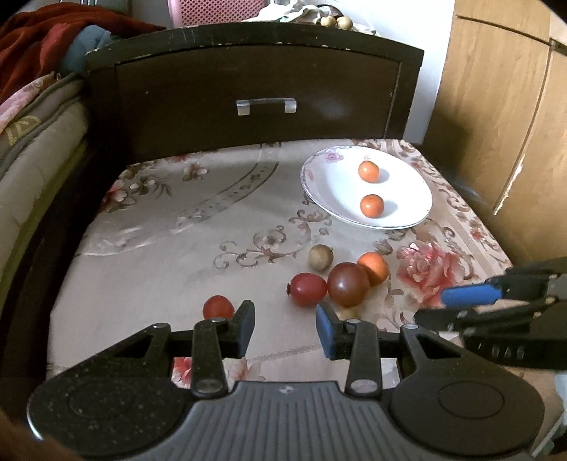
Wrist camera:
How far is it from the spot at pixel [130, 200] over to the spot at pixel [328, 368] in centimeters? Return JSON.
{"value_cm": 33.9}
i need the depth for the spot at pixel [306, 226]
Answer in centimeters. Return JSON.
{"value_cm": 32.4}
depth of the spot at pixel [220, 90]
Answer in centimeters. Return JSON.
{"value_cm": 33.7}
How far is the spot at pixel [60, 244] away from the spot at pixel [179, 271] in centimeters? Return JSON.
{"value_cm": 16.3}
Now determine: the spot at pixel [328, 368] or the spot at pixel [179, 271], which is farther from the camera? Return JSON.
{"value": "spot at pixel [179, 271]"}
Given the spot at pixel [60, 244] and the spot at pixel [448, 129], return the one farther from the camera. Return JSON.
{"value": "spot at pixel [448, 129]"}
